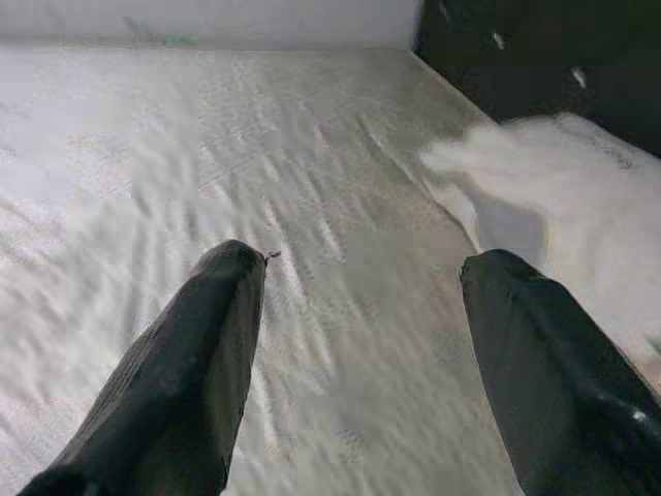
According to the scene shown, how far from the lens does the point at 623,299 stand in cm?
43.8

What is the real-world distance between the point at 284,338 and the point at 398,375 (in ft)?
0.460

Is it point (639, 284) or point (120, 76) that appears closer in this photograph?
point (639, 284)

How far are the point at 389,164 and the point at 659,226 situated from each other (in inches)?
18.28

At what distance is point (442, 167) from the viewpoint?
683mm

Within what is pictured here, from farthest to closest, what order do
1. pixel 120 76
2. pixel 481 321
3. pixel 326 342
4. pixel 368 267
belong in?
pixel 120 76 → pixel 368 267 → pixel 326 342 → pixel 481 321

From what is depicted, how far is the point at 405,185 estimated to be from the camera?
792 mm

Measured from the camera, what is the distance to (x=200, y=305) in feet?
0.231

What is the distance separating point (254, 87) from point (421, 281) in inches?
27.58

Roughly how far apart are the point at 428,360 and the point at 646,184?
0.365 m

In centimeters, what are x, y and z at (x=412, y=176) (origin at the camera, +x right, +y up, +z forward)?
(16.3, 12.9, 81.7)

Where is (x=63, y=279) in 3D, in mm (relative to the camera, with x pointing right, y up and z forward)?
(-338, -47, 535)

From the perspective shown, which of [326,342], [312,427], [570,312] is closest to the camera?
[570,312]

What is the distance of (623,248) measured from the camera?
469 millimetres

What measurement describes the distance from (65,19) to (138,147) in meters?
0.619

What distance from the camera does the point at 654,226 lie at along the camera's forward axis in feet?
1.573

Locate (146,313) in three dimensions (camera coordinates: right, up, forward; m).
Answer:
(-0.222, -0.086, 0.510)

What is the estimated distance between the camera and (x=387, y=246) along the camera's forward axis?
0.654 metres

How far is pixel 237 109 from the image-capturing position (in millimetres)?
945

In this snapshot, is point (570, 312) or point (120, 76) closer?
point (570, 312)

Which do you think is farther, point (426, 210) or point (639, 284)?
point (426, 210)

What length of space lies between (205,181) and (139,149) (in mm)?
162

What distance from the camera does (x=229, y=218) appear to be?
661 millimetres
